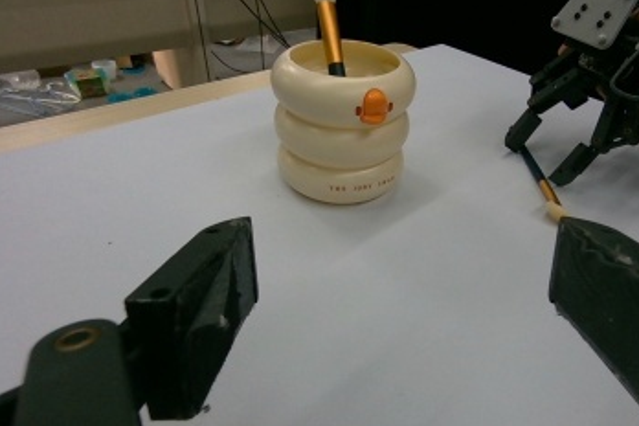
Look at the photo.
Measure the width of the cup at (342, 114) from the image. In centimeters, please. 9.7 cm
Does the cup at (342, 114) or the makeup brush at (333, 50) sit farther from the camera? The makeup brush is farther.
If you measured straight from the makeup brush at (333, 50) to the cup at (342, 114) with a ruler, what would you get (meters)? 0.074 m or so.
